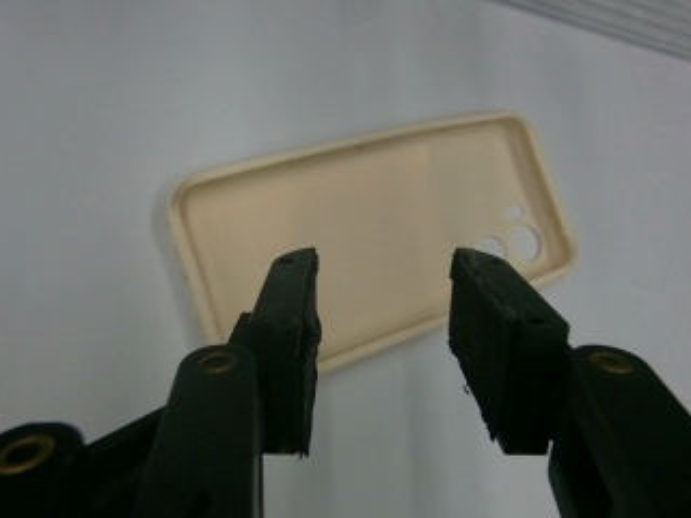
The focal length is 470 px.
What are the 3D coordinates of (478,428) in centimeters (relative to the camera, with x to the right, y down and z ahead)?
(5.5, 7.0, 19.4)

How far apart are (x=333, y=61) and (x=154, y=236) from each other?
10.7 cm

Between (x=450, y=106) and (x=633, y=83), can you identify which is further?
(x=633, y=83)

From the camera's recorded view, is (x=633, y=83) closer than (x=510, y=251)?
No

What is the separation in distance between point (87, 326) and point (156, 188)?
5.3 cm

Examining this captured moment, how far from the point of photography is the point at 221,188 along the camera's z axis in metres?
0.176

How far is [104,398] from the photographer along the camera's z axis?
5.94 inches

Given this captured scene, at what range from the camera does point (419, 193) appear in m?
0.205

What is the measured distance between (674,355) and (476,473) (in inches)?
5.21

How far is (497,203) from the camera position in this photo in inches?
8.61

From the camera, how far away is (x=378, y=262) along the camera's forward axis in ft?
0.631

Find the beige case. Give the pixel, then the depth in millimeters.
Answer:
(374,203), 197 millimeters

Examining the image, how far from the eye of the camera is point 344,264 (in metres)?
0.187

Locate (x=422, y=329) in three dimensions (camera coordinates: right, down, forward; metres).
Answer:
(0.031, 0.029, 0.192)

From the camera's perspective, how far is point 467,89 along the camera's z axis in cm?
22.5

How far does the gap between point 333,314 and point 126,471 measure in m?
0.122

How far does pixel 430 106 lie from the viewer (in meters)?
0.216

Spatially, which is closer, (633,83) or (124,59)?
(124,59)
